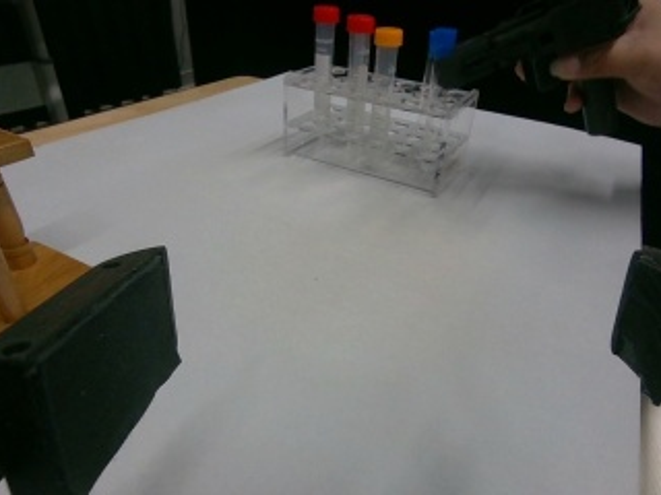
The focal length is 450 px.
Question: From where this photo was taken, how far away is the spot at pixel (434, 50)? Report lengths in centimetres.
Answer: roughly 36.6 centimetres

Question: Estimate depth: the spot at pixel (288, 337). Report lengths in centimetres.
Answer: roughly 23.2 centimetres

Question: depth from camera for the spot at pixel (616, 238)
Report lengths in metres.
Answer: roughly 0.329 metres

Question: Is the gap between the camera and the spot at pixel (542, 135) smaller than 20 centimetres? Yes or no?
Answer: no

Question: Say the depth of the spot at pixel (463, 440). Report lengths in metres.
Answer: roughly 0.186 metres

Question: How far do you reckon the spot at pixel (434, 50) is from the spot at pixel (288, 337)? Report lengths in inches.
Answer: roughly 10.7 inches

